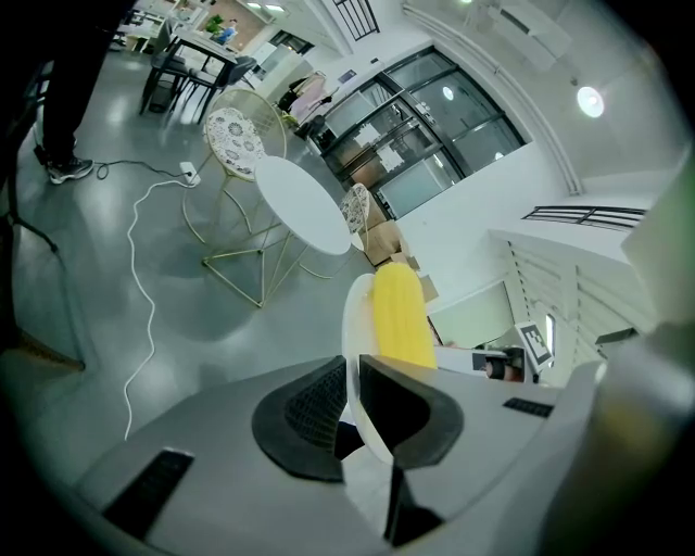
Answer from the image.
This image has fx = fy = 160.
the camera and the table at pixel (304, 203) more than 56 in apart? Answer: no
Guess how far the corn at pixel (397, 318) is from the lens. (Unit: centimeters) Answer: around 13.3 cm
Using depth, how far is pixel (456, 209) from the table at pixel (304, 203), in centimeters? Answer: around 360.6 cm
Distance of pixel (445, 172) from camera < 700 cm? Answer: yes
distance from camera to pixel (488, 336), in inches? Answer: around 135.5 in
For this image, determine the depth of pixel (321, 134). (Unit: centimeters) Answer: around 347.2 cm
